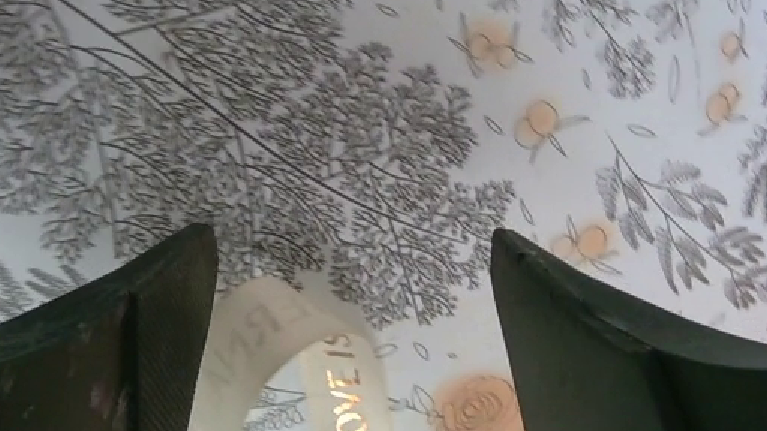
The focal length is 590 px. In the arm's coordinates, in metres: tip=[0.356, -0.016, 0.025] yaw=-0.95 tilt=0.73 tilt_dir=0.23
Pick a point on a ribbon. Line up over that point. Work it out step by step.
Ribbon: at (352, 403)
Going straight down, the gripper lands at: (335, 222)
Gap right in the picture ≈ 0.006 m
Gap up in the picture ≈ -0.060 m
Picture right, in the arm's axes = (cos(yaw), sin(yaw)) = (cos(-0.95), sin(-0.95)) = (0.582, -0.813)
Picture up, in the arm's axes = (-sin(yaw), cos(yaw)) = (0.813, 0.582)
Move = gap right × picture right + gap up × picture up = 0.006 × (0.582, -0.813) + (-0.060) × (0.813, 0.582) = (-0.045, -0.040) m
New position = tip + move = (0.356, -0.016) + (-0.045, -0.040) = (0.311, -0.056) m
Distance to move = √((-0.045)² + (-0.040)²) = 0.060 m
Already lined up (within 0.02 m)? 0.060 ≥ 0.02, so no
